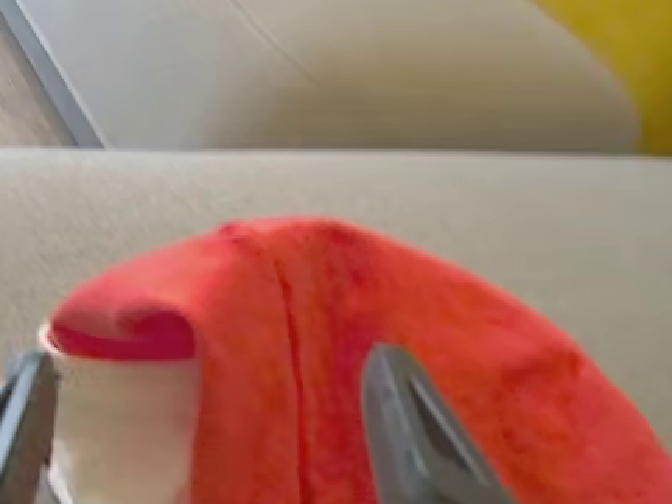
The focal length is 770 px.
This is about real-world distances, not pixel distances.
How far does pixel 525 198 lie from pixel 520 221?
38 millimetres

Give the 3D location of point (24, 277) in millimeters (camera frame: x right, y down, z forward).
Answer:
(-119, 10, 281)

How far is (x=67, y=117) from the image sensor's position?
0.928 metres

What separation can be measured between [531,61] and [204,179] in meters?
0.521

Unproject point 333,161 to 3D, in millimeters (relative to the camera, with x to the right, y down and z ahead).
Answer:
(-3, -54, 468)

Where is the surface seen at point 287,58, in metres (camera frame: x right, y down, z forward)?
(-0.041, -0.158, 0.632)

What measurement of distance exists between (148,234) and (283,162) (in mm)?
126

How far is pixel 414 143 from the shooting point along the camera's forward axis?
707 mm

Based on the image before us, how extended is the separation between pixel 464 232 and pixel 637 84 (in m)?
0.665

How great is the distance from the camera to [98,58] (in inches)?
32.09

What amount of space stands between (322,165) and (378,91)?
0.751 ft

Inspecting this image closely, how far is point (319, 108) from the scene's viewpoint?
0.639m

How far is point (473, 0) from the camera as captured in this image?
885mm

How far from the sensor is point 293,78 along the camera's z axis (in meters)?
0.630

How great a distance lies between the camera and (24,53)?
3.534 ft

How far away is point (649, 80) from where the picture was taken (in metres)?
1.017

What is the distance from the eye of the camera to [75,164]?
14.09 inches
